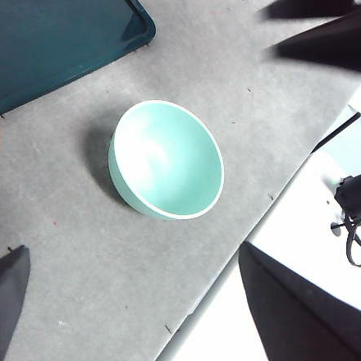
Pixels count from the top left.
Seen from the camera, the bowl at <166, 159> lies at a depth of forty-two centimetres.
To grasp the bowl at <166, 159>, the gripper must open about twelve centimetres.
